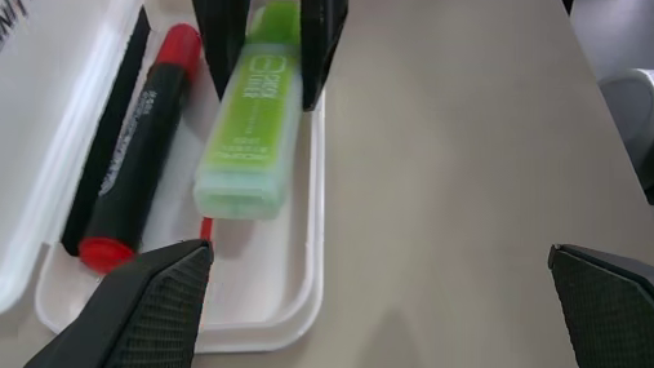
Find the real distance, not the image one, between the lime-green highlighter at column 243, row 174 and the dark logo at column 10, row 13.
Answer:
9.3 cm
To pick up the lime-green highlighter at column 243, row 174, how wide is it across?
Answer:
2.7 cm
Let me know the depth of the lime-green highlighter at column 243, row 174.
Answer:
15.4 cm
